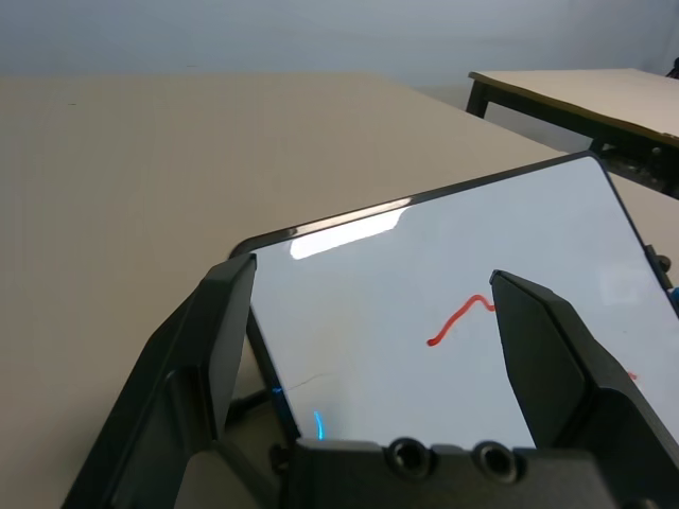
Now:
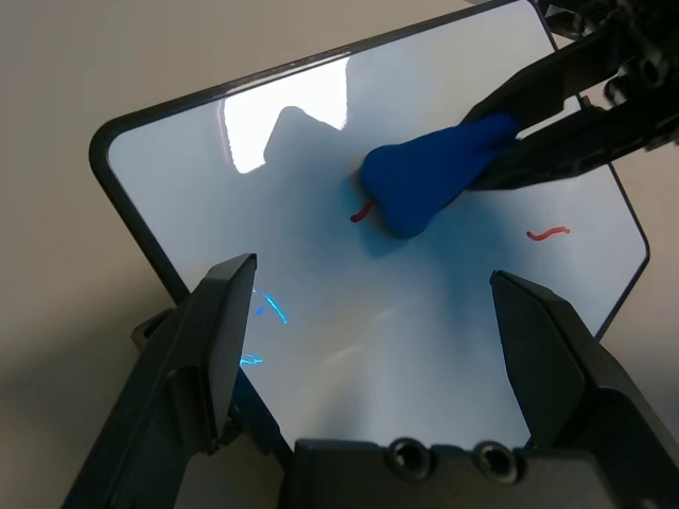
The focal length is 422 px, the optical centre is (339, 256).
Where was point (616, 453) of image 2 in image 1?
on the gripper
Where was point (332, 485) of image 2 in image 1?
on the gripper
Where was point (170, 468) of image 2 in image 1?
on the gripper
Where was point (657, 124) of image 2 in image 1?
out of view
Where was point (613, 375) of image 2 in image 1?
on the gripper
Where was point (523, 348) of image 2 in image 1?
on the gripper
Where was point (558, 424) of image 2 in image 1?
on the gripper
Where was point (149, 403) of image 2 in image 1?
on the gripper
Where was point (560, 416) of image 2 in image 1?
on the gripper
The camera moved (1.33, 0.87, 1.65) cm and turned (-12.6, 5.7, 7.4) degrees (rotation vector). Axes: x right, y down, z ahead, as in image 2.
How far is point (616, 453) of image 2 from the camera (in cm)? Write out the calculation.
Match in image 1: it moves with the camera, so can't triangulate
Depth by eye ≈ 7.7 cm
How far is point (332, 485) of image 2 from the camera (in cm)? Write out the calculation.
Match in image 1: it moves with the camera, so can't triangulate
Depth by eye ≈ 5.5 cm
